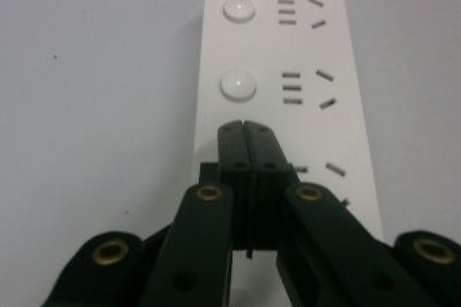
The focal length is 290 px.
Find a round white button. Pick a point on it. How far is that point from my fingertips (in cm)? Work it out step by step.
Where the fingertips would meet: at (236, 149), depth ≈ 10.8 cm
Round white button: at (238, 81), depth ≈ 12.2 cm
Forward = object depth - fingertip depth = 12.2 - 10.8 = 1.4 cm
Right of the fingertips ≈ 0.2 cm
Down from the fingertips ≈ -2.9 cm
Straight-line distance = √(forward² + right² + down²) = √(1.4² + 0.2² + (-2.9)²) = 3.2 cm
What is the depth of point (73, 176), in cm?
14.0
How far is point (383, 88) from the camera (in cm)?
16.2
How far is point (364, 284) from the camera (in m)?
0.050
